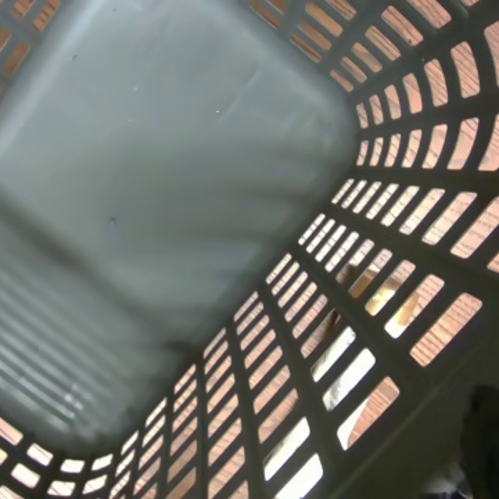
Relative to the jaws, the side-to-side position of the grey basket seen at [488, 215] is 10 cm to the right.
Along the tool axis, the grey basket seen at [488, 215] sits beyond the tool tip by 8 cm.
